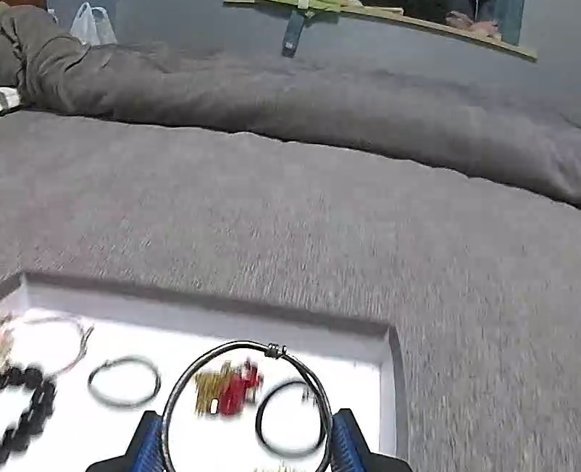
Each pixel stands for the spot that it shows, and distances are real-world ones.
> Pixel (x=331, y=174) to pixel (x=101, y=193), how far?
33.4 cm
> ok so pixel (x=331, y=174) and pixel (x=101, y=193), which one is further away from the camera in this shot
Pixel (x=331, y=174)
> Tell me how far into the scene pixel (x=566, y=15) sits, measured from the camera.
177.7 cm
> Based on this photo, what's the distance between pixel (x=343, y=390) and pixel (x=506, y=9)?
237.4 cm
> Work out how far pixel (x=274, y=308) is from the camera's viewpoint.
29.0 cm
